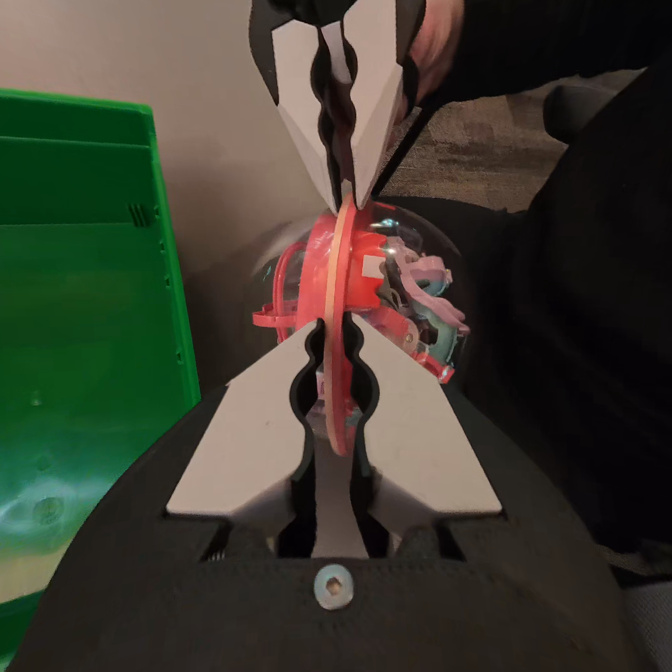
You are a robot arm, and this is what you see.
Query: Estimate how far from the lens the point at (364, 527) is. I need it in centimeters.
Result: 27.1 centimeters, roughly.
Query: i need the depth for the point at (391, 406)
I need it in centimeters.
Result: Roughly 8.7 centimeters from the viewpoint.
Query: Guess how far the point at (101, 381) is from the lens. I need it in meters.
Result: Its depth is about 0.241 meters.
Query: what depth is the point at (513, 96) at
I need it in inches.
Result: 66.7 inches or so.
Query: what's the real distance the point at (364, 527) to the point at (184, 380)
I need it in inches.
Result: Around 7.5 inches, point to point.
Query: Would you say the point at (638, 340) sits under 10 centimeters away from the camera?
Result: nope
